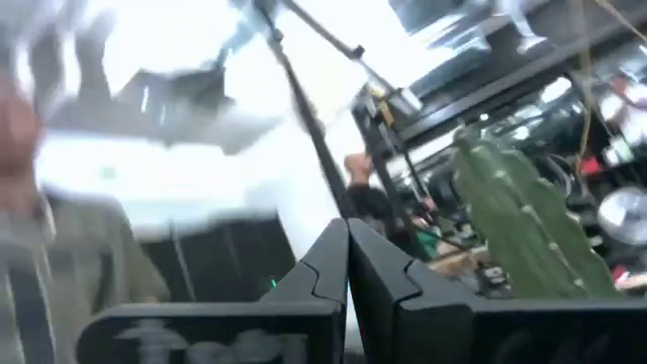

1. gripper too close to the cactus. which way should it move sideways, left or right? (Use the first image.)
left
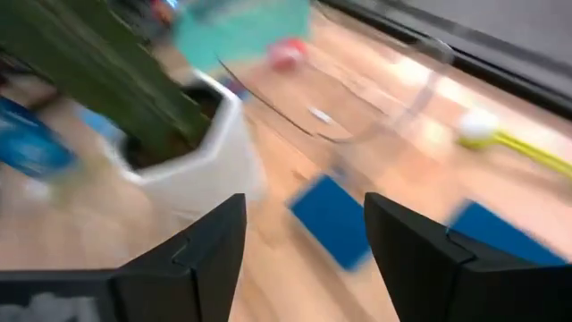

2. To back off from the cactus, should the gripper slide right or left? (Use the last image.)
right
